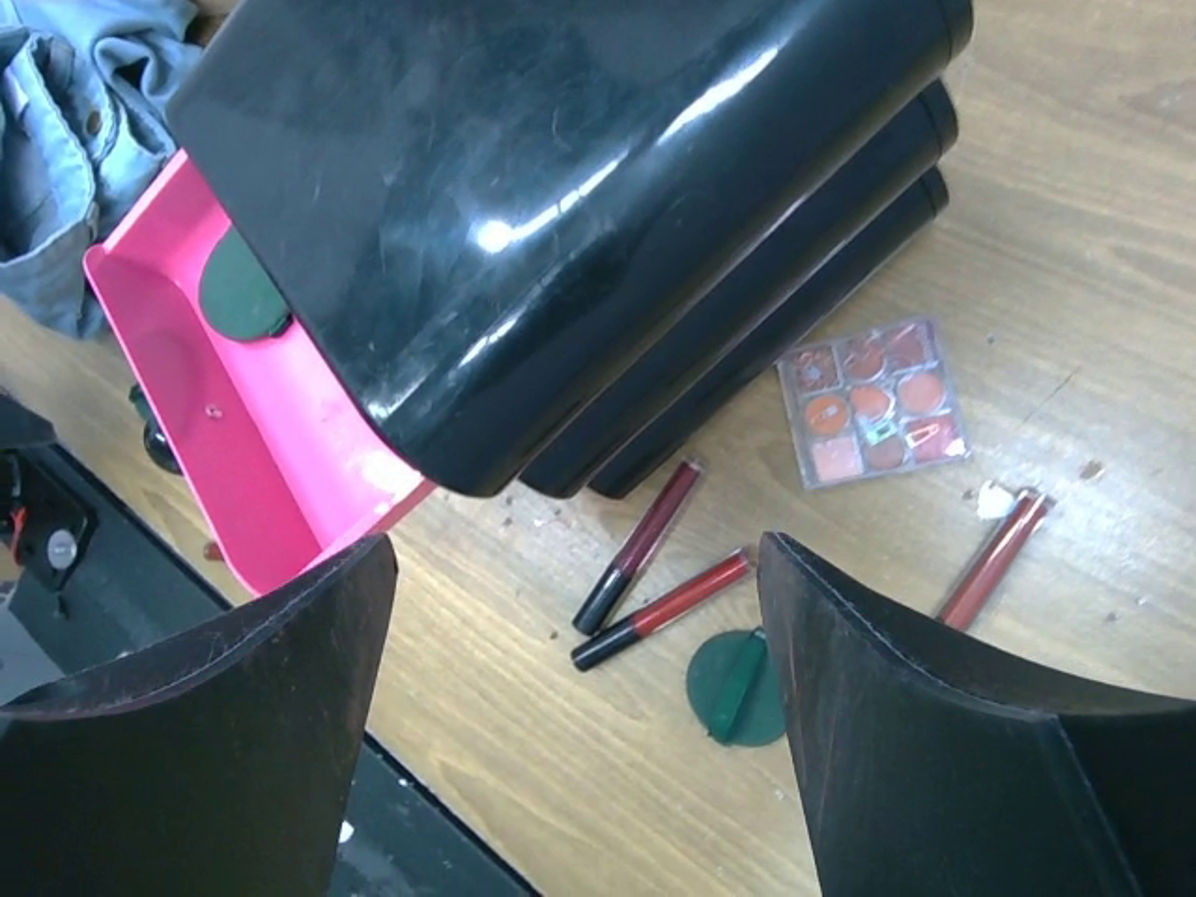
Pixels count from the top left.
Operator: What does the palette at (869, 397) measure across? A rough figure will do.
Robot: About 7 cm
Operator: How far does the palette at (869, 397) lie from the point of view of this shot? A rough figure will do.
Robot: About 33 cm
